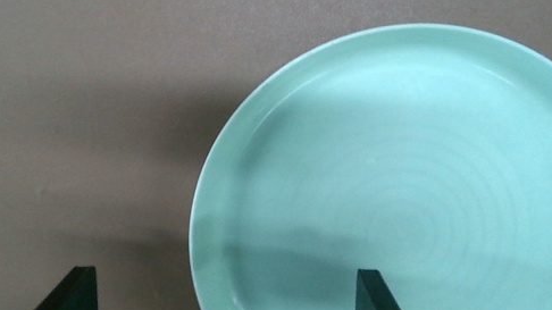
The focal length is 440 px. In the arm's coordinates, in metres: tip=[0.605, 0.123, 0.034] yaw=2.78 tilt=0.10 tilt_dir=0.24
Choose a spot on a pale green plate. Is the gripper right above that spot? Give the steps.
Pale green plate: pixel (435, 156)
Spot straight below the gripper: (239, 240)
Error right in the picture: about 0.087 m
Error up in the picture: about 0.037 m
Picture right, in the arm's axes = (cos(yaw), sin(yaw)) = (cos(2.78), sin(2.78)) = (-0.935, 0.354)
Picture up, in the arm's axes = (-sin(yaw), cos(yaw)) = (-0.354, -0.935)
Move = error right * picture right + error up * picture up = 0.087 * (-0.935, 0.354) + 0.037 * (-0.354, -0.935) = (-0.094, -0.004) m
Goal = tip + move = (0.605, 0.123) + (-0.094, -0.004) = (0.511, 0.119) m
Distance to move = sqrt((-0.094)^2 + (-0.004)^2) = 0.094 m
Lined up (within 0.02 m)? 0.094 >= 0.02, so no
